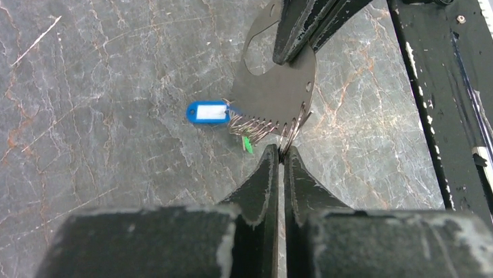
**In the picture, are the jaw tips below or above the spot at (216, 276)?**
above

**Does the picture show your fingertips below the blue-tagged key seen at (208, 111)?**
yes

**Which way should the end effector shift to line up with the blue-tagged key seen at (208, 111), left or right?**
left

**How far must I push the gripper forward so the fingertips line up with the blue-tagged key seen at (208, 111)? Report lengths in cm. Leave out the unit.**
10.3

